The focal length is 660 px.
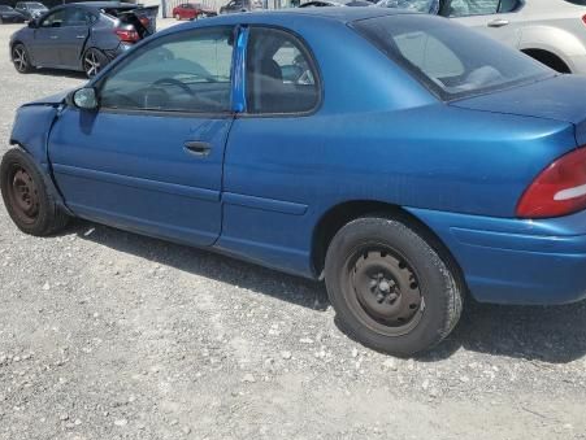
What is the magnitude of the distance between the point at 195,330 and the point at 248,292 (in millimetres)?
471

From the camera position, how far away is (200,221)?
3624 mm

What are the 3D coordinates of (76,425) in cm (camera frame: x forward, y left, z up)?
(278, 88, -83)

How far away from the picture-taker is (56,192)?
4.52 m

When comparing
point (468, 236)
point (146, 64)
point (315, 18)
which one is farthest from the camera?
point (146, 64)

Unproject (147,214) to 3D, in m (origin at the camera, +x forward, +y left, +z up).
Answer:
(3.90, 0.84, 0.03)

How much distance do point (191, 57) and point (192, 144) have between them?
2.12 feet

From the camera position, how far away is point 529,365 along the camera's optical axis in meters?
2.99

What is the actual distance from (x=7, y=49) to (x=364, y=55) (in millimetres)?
21094

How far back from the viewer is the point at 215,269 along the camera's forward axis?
416cm

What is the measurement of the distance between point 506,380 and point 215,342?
1396mm

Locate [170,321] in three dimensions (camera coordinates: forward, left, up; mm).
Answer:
(3585, 644, -534)

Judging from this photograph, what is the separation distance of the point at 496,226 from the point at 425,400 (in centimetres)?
80

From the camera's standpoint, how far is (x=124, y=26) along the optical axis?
11989mm

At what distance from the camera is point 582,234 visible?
2524 millimetres

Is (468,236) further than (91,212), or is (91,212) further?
(91,212)

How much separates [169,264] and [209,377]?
136cm

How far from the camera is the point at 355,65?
3.00 m

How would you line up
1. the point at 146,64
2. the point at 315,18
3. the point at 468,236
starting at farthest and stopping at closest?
1. the point at 146,64
2. the point at 315,18
3. the point at 468,236

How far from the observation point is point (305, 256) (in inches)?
128

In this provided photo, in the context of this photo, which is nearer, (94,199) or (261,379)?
(261,379)

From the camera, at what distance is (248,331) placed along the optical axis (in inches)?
135

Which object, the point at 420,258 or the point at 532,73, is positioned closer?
the point at 420,258
